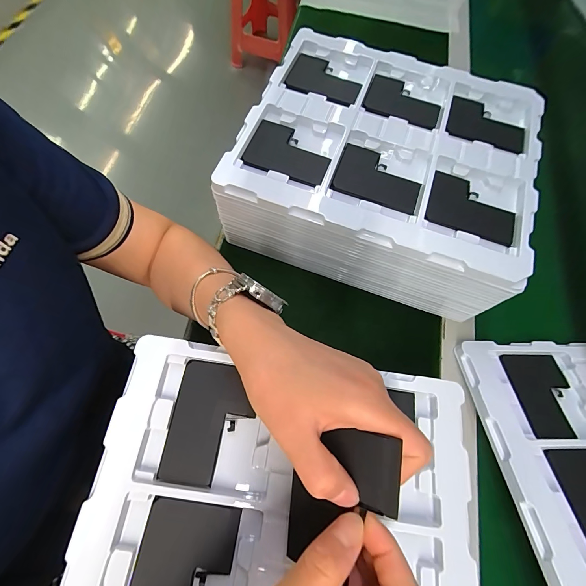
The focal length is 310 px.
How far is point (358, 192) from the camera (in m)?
0.333
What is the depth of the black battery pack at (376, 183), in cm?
33.0
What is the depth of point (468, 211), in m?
0.317
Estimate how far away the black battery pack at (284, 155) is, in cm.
33.4
